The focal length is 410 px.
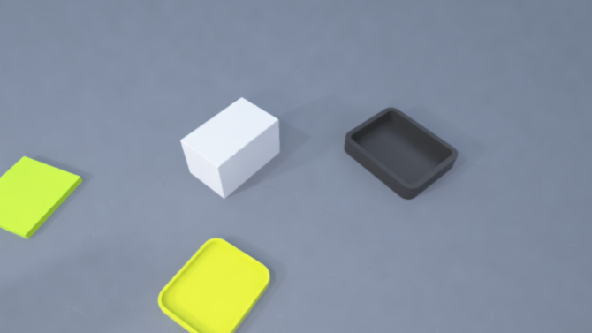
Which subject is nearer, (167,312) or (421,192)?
(167,312)

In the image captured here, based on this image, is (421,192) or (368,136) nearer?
(421,192)

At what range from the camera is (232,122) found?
1.823 feet

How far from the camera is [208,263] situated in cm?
49.0

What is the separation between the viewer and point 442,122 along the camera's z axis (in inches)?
25.82

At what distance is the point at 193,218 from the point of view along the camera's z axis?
53.5 cm

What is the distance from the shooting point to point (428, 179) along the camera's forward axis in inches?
21.59

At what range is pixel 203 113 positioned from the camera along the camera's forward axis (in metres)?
0.666

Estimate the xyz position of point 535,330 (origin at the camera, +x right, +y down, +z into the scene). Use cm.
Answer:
(26.1, 17.9, 44.5)

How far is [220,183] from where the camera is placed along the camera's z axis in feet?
1.742

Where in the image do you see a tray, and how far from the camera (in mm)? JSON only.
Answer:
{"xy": [399, 152], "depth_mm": 609}

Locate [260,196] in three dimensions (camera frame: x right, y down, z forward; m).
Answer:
(-0.049, 0.041, 0.559)

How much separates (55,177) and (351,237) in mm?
414

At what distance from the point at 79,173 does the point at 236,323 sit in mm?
326

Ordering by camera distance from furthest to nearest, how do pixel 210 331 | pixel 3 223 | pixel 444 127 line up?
pixel 444 127 → pixel 3 223 → pixel 210 331

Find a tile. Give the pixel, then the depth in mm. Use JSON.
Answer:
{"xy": [25, 197], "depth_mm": 544}

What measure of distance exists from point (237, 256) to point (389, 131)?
12.05 inches

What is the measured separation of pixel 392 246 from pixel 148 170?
0.355 metres

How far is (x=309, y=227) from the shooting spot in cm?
52.8

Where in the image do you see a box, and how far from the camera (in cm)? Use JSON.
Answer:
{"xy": [231, 146], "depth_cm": 52.7}
